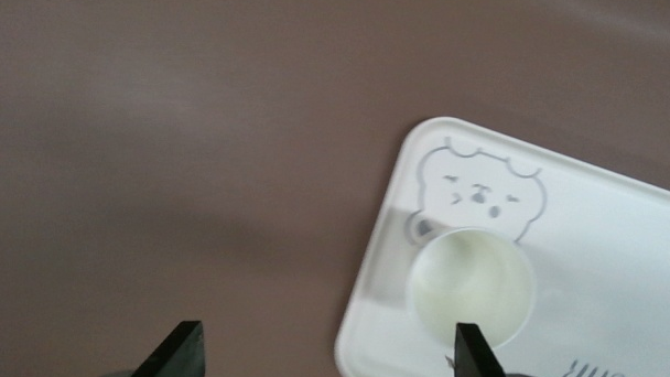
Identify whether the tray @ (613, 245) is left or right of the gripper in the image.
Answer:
right
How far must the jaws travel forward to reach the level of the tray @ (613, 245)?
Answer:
about 17.2 cm
